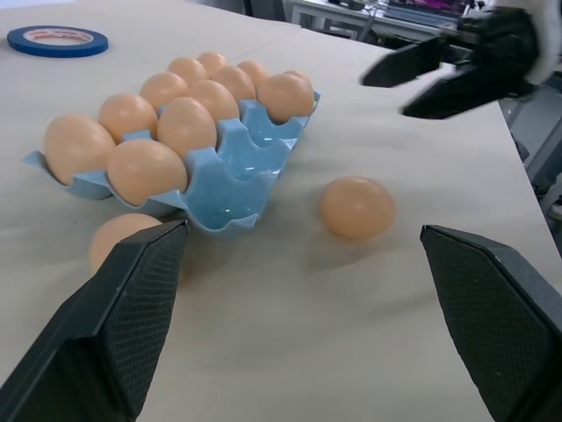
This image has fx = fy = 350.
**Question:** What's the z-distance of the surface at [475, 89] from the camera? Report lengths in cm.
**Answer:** Looks like 23.1 cm.

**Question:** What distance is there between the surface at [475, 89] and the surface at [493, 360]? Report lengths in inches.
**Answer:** It comes to 8.5 in.

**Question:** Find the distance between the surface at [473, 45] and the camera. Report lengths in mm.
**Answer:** 242 mm.

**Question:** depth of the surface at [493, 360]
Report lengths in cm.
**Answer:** Approximately 6.9 cm.

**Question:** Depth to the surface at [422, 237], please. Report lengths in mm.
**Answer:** It's 107 mm away.

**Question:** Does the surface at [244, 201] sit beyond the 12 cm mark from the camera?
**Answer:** yes

